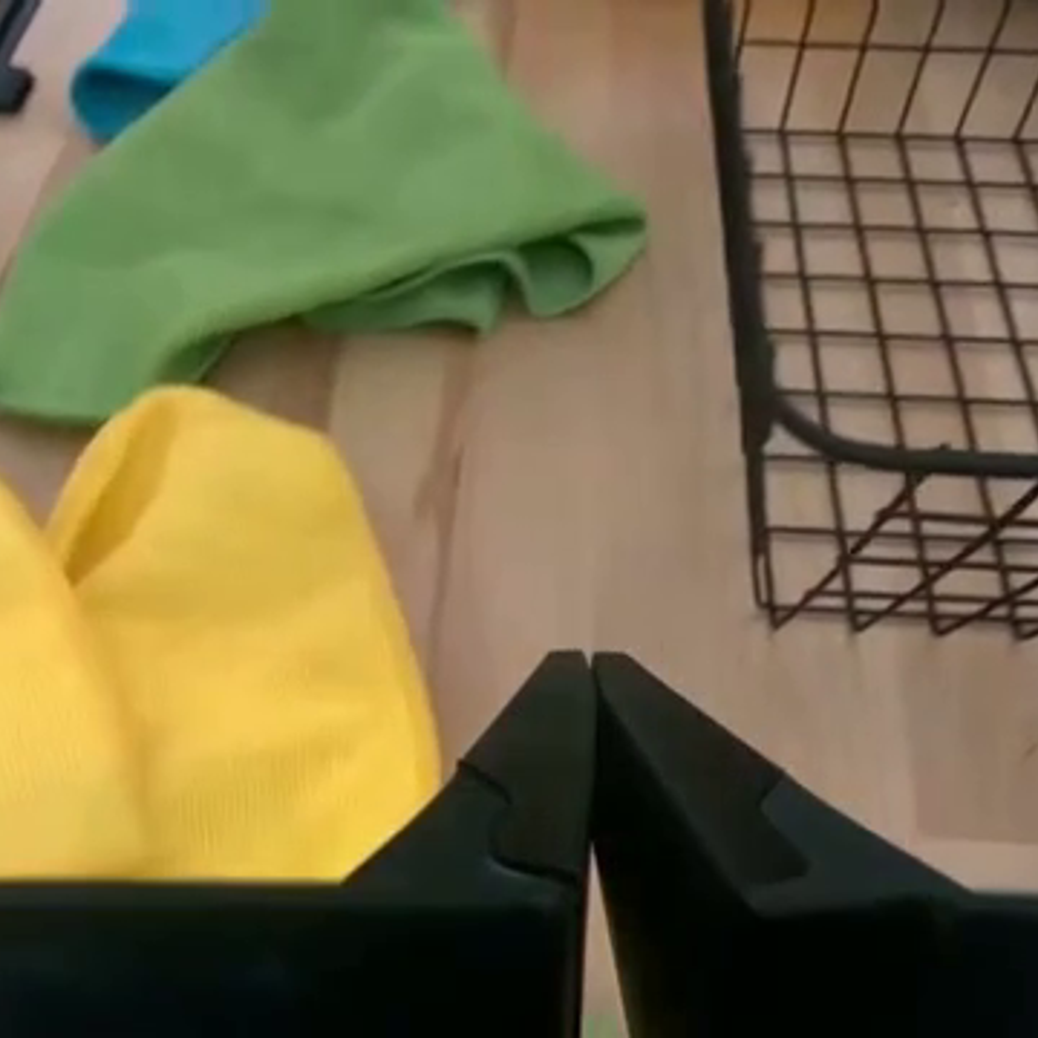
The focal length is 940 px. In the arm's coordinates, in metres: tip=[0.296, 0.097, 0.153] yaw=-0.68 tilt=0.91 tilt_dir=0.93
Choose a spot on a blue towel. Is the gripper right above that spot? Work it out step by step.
Blue towel: pixel (134, 56)
Spot straight below the gripper: (577, 910)
Offset right in the image ~ -0.177 m
Offset up in the image ~ 0.334 m
Image right, in the arm's axes = (cos(yaw), sin(yaw)) = (cos(-0.68), sin(-0.68)) = (0.778, -0.629)
Image up, in the arm's axes = (-sin(yaw), cos(yaw)) = (0.629, 0.778)
Move = offset right * image right + offset up * image up = -0.177 * (0.778, -0.629) + 0.334 * (0.629, 0.778) = (0.072, 0.371) m
New position = tip + move = (0.296, 0.097) + (0.072, 0.371) = (0.368, 0.468) m
Distance to move = sqrt(0.072**2 + 0.371**2) = 0.378 m
Lined up (within 0.02 m)? 0.378 >= 0.02, so no
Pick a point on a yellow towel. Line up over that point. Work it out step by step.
Yellow towel: pixel (108, 702)
Spot straight below the gripper: (577, 910)
Offset right in the image ~ -0.116 m
Offset up in the image ~ 0.041 m
Image right, in the arm's axes = (cos(yaw), sin(yaw)) = (cos(-0.68), sin(-0.68)) = (0.778, -0.629)
Image up, in the arm's axes = (-sin(yaw), cos(yaw)) = (0.629, 0.778)
Move = offset right * image right + offset up * image up = -0.116 * (0.778, -0.629) + 0.041 * (0.629, 0.778) = (-0.064, 0.105) m
New position = tip + move = (0.296, 0.097) + (-0.064, 0.105) = (0.232, 0.202) m
Distance to move = sqrt((-0.064)**2 + 0.105**2) = 0.123 m
Lined up before the move (within 0.02 m)? 0.123 >= 0.02, so no
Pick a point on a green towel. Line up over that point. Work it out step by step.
Green towel: pixel (344, 191)
Spot straight below the gripper: (577, 910)
Offset right in the image ~ -0.076 m
Offset up in the image ~ 0.236 m
Image right, in the arm's axes = (cos(yaw), sin(yaw)) = (cos(-0.68), sin(-0.68)) = (0.778, -0.629)
Image up, in the arm's axes = (-sin(yaw), cos(yaw)) = (0.629, 0.778)
Move = offset right * image right + offset up * image up = -0.076 * (0.778, -0.629) + 0.236 * (0.629, 0.778) = (0.089, 0.231) m
New position = tip + move = (0.296, 0.097) + (0.089, 0.231) = (0.385, 0.328) m
Distance to move = sqrt(0.089**2 + 0.231**2) = 0.248 m
Lined up before the move (within 0.02 m)? 0.248 >= 0.02, so no
